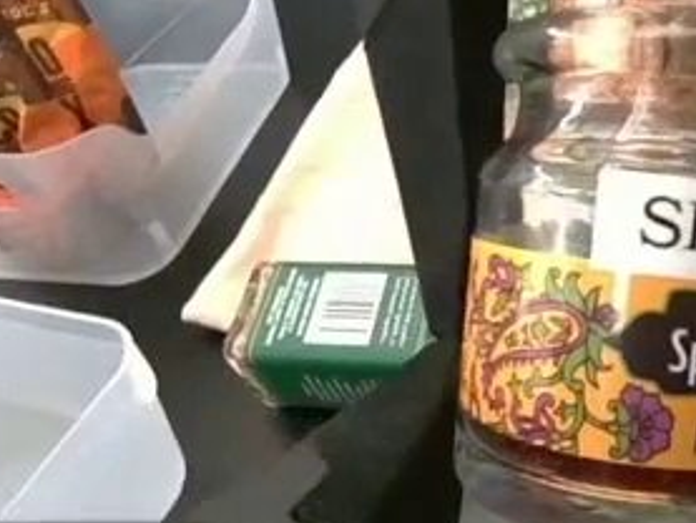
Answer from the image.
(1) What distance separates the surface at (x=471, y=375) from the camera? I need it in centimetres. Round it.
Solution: Around 9 centimetres.
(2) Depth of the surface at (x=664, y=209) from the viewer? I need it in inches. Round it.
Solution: Its depth is about 3 inches.
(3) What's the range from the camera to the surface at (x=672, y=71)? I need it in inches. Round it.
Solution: It's roughly 3 inches from the lens.
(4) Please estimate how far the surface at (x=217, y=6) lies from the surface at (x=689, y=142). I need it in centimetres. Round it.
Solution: Estimated: 46 centimetres.
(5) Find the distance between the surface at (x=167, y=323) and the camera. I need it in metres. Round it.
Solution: Depth: 0.37 metres.
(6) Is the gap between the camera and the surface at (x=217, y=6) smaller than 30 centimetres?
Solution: nope
